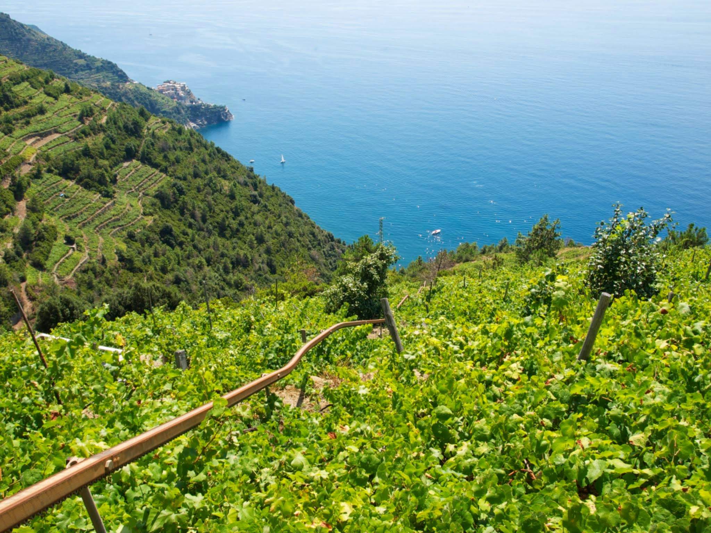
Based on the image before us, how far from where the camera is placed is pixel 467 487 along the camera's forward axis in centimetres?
249

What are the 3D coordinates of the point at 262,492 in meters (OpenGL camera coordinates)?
(-0.57, -1.38, -2.62)

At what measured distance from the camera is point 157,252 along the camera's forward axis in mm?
56875

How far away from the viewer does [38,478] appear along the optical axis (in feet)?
8.14

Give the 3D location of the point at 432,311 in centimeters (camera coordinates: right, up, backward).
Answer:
(204, -120, -1148)

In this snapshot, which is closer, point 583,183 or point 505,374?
point 505,374

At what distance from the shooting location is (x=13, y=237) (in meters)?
49.4

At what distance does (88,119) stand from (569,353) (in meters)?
87.7

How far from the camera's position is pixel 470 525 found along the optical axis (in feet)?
7.66

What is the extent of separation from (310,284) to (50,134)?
60388 mm

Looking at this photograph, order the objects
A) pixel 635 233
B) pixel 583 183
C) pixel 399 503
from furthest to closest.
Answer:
pixel 583 183 > pixel 635 233 > pixel 399 503

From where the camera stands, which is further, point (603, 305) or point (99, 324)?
point (99, 324)

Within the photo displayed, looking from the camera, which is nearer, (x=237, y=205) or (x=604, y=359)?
(x=604, y=359)

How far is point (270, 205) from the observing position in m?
74.8

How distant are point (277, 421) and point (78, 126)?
84.5 meters

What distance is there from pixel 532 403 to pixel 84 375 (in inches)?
168

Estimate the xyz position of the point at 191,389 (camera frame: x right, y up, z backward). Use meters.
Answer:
(-1.46, -1.09, -3.82)

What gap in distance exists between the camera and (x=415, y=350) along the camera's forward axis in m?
5.17

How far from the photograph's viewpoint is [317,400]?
16.1 ft

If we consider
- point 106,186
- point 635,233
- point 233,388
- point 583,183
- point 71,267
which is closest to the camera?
point 233,388

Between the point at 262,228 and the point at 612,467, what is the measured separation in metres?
69.1

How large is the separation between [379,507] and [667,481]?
165cm

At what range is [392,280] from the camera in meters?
29.8
